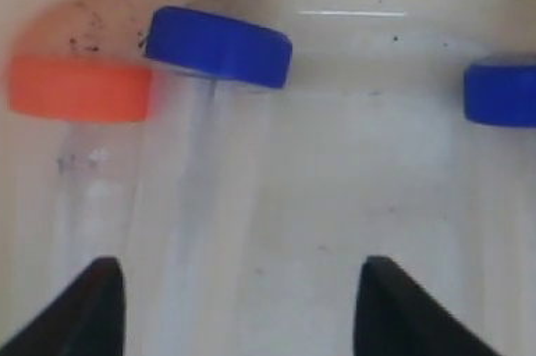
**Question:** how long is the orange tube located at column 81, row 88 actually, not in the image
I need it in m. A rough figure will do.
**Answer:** 0.04

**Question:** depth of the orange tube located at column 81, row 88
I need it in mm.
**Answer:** 159

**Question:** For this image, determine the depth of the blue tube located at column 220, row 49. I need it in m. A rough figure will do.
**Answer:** 0.15

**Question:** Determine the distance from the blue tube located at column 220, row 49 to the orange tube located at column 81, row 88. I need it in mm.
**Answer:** 34

